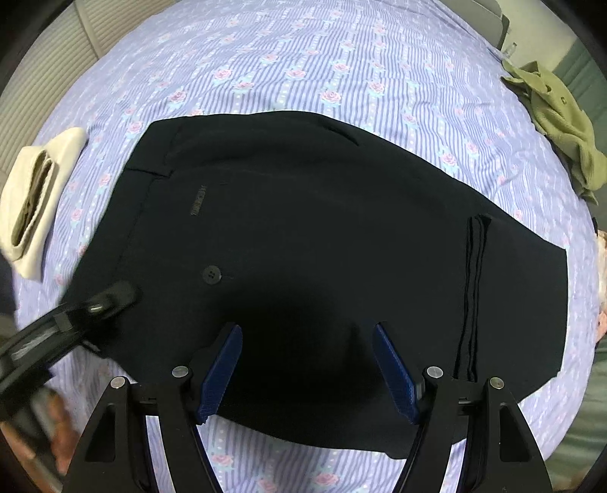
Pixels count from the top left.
### The spot at pixel [471, 149] is how far from the camera (cm)? Digits only.
23.2

### The bed at [304, 68] is how far from the camera (cm)? Digits only.
23.0

### The spot at pixel [358, 253] is how far from the camera (cm)? Digits only.
17.1

### The spot at pixel [448, 309] is how far from the camera (cm)? Digits only.
16.9

